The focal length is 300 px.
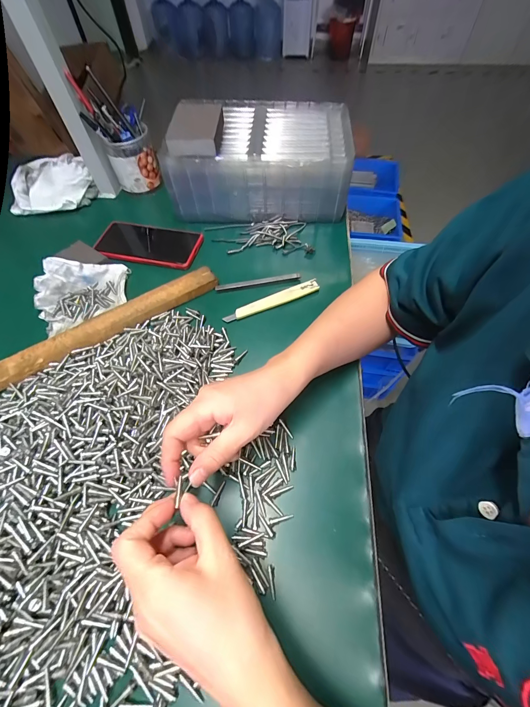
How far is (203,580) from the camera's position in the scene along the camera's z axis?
18.4cm

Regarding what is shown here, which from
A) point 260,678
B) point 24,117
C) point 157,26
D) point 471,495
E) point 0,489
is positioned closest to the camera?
point 260,678

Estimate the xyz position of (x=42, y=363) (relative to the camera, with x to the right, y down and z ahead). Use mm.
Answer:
(-271, 12, 363)

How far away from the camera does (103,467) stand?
29.6 centimetres

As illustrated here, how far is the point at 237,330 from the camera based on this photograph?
403mm

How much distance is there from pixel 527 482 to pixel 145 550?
0.732 feet

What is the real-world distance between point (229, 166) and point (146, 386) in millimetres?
328

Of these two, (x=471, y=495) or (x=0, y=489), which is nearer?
(x=471, y=495)

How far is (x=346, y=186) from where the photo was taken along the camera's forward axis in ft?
1.469

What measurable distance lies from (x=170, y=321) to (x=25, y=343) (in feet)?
1.470

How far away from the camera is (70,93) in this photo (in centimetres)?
41.5

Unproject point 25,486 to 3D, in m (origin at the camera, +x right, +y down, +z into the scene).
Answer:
(-0.222, 0.123, 0.276)

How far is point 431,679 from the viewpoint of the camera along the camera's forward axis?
322 millimetres

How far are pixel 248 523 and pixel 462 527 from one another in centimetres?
17.3

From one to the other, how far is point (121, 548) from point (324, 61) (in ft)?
9.500

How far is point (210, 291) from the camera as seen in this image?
0.427m

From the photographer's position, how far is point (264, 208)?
474 millimetres

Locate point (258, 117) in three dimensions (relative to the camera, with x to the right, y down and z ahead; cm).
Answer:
(-1.0, -36.2, 45.7)

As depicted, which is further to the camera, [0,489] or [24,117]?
[24,117]

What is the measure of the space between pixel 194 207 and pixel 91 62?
2.417m

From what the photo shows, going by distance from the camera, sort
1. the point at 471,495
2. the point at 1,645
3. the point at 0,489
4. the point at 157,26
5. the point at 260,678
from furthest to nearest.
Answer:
the point at 157,26 > the point at 0,489 > the point at 1,645 > the point at 471,495 > the point at 260,678

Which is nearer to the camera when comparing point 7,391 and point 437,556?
point 437,556

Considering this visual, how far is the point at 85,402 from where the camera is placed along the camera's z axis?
1.018 feet
